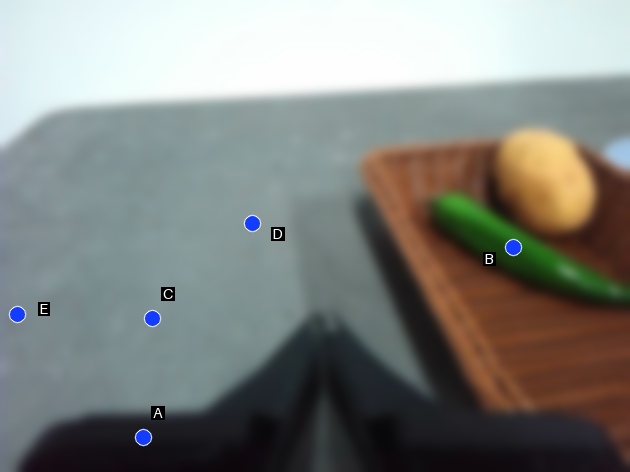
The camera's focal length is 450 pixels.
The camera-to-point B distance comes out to 306 mm.
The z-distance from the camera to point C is 306 mm.
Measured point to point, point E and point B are 346 mm apart.
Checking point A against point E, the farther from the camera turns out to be point E.
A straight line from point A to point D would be 359 mm long.
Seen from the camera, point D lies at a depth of 408 mm.
